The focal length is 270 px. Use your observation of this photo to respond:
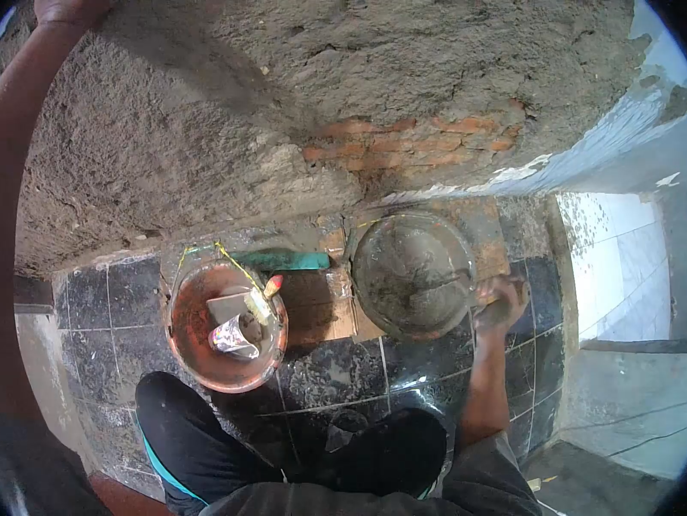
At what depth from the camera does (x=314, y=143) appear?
0.430m

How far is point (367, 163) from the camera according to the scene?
21.82 inches

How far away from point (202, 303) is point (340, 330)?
0.378 m

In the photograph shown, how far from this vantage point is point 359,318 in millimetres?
719

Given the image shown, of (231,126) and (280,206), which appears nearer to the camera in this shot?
(231,126)

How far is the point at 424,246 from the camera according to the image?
0.640m

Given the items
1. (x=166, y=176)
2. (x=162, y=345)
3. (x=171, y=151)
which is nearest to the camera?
(x=171, y=151)

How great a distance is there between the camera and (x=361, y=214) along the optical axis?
0.777 m

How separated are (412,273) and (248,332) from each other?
0.445m

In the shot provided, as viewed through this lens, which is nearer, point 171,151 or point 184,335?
point 171,151

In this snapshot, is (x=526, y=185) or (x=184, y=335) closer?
(x=184, y=335)

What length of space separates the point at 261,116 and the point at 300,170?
19.5 cm

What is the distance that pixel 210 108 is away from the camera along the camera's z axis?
26.3 centimetres

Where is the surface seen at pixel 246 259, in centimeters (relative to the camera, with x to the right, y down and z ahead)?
(-26.1, 0.5, 68.7)

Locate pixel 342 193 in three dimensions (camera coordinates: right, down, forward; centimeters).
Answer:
(-0.3, -15.5, 63.1)

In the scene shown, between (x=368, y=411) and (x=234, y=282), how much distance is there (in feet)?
1.705

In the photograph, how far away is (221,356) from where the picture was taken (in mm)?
613

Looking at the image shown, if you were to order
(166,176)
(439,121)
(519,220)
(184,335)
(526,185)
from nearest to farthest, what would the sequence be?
(166,176), (439,121), (184,335), (526,185), (519,220)

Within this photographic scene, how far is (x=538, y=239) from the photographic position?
84.0 cm

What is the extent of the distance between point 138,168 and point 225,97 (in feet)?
0.705

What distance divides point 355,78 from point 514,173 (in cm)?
59.7

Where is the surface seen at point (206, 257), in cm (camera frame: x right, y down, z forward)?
(-40.4, -0.2, 71.4)

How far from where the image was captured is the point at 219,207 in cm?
57.1
